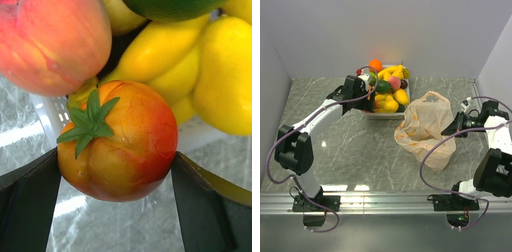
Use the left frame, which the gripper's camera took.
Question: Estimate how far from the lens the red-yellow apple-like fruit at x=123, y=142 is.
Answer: 11.5 centimetres

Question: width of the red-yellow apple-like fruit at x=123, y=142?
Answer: 5.8 centimetres

